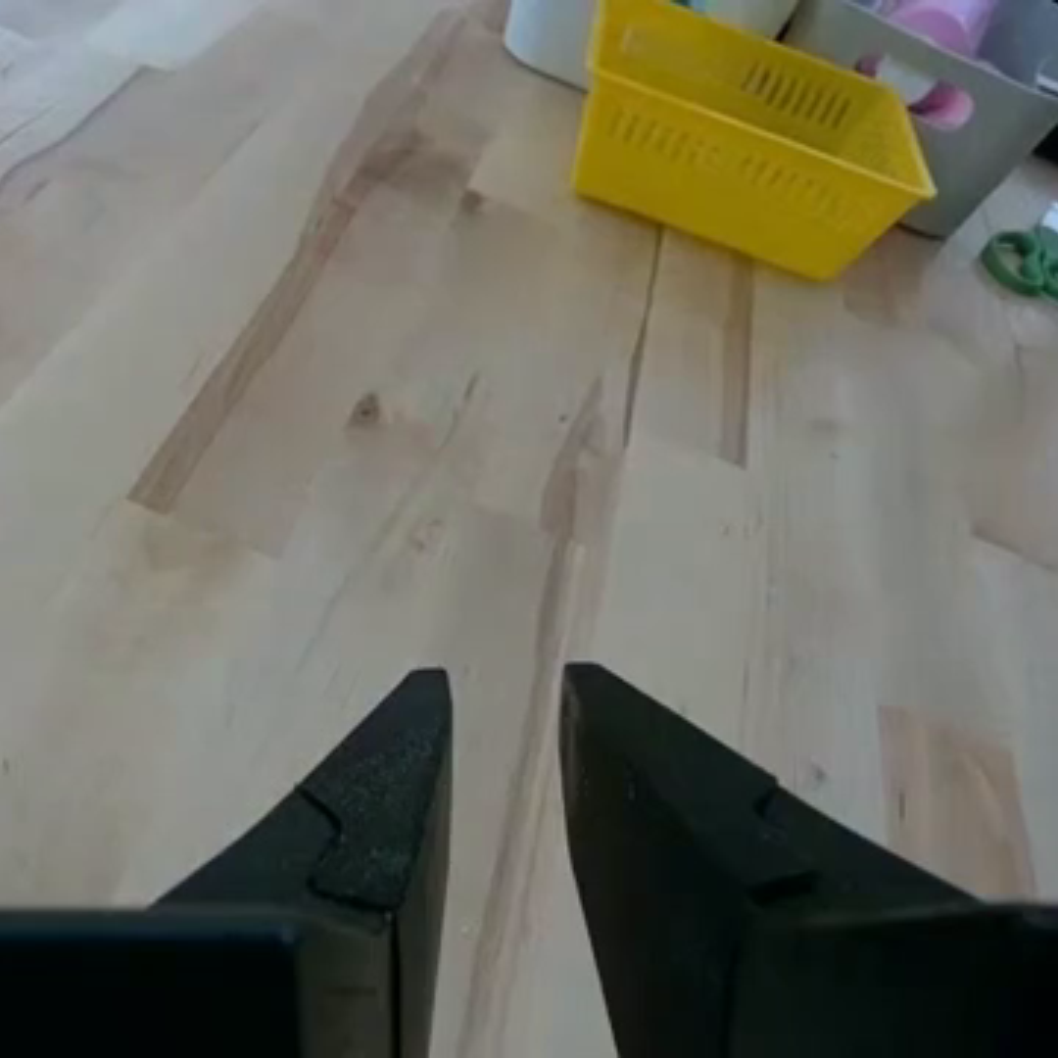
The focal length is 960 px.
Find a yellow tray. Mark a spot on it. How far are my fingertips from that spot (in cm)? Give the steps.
Where the fingertips would meet: pixel (508, 705), depth ≈ 11.0 cm
Yellow tray: pixel (747, 142), depth ≈ 38.2 cm
Ahead = object depth − fingertip depth = 38.2 − 11.0 = 27.2 cm
Right of the fingertips ≈ 12.2 cm
Down from the fingertips ≈ -17.9 cm
Total distance = √(ahead² + right² + down²) = √(27.2² + 12.2² + (-17.9)²) = 34.8 cm
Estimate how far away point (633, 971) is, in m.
0.081
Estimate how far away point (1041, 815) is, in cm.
26.6
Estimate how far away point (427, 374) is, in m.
0.315
